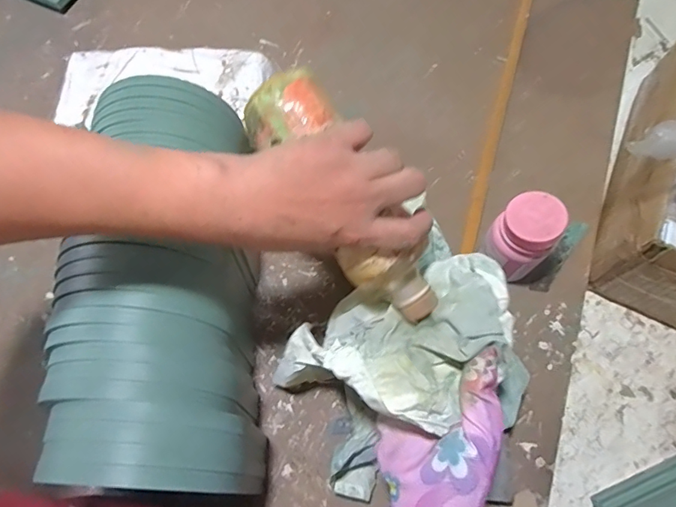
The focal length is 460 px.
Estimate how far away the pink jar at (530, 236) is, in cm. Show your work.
Edges: (560, 200), (503, 270)
Real span ~ 8.7 cm
Span in pixels = sqrt((560 - 503)**2 + (270 - 200)**2) = 90 px
Distance = focal length * real span / span in pixels = 460 * 8.7 / 90 = 44.5 cm
